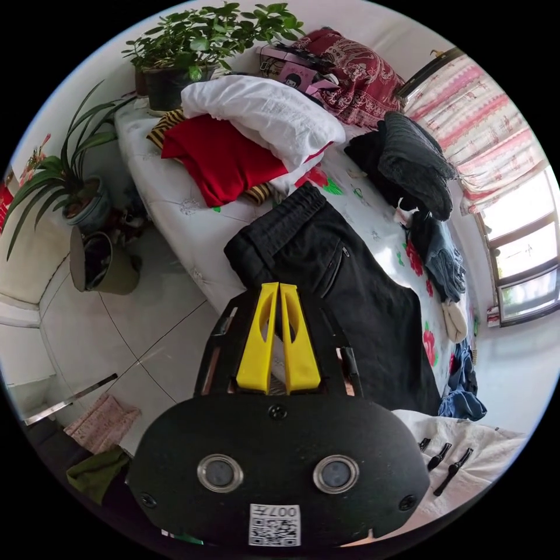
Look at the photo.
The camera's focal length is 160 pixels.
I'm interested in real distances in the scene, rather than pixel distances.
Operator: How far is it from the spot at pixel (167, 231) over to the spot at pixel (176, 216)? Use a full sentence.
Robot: The spot at pixel (176, 216) lies at a distance from the spot at pixel (167, 231) of about 3.7 centimeters.
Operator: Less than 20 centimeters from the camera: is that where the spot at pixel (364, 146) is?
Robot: Nope.
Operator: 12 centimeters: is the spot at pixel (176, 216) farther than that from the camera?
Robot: Yep.
